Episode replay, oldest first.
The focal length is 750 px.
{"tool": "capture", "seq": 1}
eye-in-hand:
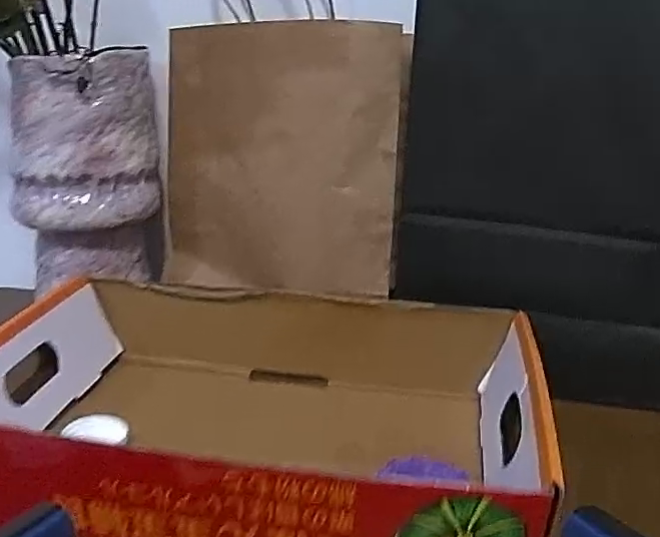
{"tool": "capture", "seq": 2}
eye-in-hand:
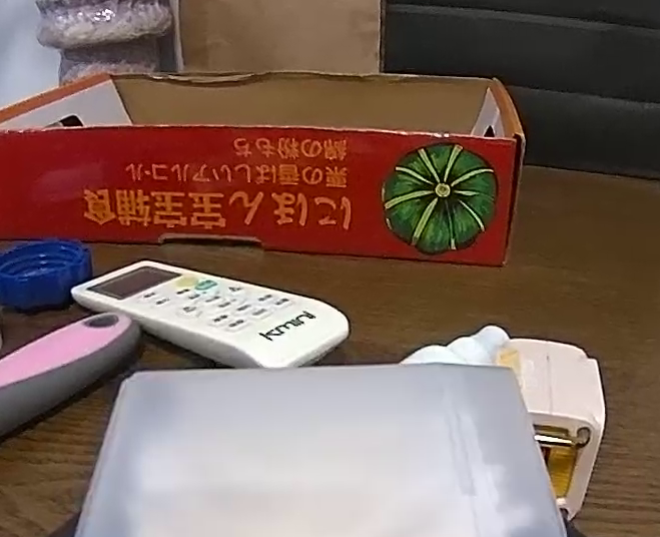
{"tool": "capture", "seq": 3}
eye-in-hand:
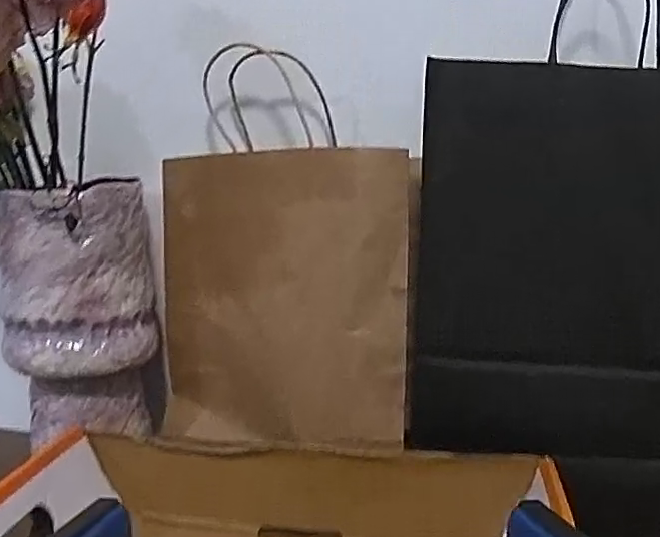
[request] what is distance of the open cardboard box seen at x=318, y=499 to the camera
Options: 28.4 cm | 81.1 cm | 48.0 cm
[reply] 48.0 cm
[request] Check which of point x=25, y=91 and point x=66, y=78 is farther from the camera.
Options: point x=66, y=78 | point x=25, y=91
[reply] point x=66, y=78
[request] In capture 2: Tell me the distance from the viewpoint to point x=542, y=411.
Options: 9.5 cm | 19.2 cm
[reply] 19.2 cm
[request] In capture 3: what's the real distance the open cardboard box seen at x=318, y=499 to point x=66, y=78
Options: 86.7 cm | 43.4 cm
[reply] 43.4 cm
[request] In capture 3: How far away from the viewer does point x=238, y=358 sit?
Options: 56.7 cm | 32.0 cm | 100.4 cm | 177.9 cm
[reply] 56.7 cm
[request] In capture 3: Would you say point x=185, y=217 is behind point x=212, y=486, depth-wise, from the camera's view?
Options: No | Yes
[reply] Yes
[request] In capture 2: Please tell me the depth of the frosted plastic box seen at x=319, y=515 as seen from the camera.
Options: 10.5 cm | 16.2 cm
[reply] 10.5 cm
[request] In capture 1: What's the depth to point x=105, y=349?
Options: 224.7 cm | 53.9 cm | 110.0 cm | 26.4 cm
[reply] 53.9 cm
